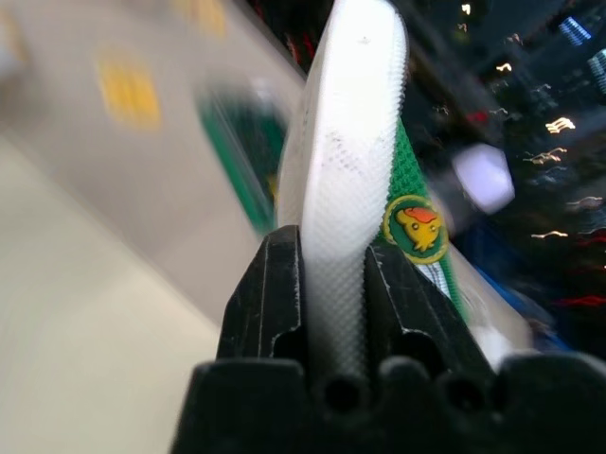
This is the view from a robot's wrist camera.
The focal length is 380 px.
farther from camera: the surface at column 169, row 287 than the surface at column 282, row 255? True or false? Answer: true
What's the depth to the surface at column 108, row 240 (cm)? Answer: roughly 22.6 cm
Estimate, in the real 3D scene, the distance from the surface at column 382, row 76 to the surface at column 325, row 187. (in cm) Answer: roughly 3.2 cm
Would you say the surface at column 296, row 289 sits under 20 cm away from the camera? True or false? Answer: true
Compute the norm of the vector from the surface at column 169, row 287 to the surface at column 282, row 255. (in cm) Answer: roughly 18.5 cm
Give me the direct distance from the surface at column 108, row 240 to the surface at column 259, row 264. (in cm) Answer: roughly 18.8 cm
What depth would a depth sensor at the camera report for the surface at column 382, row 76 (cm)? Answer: roughly 8.7 cm
